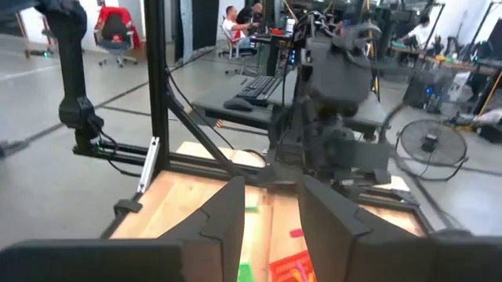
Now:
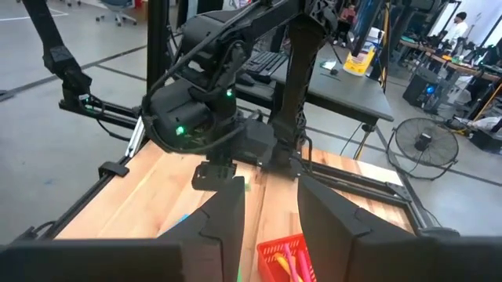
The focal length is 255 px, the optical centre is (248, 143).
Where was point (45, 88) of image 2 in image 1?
[55, 135]
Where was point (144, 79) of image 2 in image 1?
[149, 114]
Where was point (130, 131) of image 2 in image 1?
[141, 168]
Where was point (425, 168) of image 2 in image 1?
[436, 168]
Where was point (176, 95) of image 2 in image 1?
moved
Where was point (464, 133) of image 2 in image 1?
[472, 129]
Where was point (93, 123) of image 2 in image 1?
[105, 164]
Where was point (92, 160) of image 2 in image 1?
[106, 200]
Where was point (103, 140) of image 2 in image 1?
[116, 180]
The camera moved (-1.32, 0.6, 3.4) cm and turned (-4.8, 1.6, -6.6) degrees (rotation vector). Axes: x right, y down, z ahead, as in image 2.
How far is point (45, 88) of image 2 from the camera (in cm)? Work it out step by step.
In image 1: (55, 135)
Lens distortion: small
Without the rotation = (55, 135) rotated by (4.8, -1.6, 6.6) degrees = (45, 90)
Disparity in y = 90 - 88 = 2 px, too small to triangulate
Estimated depth ≈ 230.7 cm
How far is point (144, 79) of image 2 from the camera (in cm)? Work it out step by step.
In image 1: (149, 114)
Lens distortion: small
Without the rotation = (149, 114) rotated by (4.8, -1.6, 6.6) degrees = (145, 80)
Disparity in x = 145 - 144 = 1 px, too small to triangulate
Estimated depth ≈ 297.9 cm
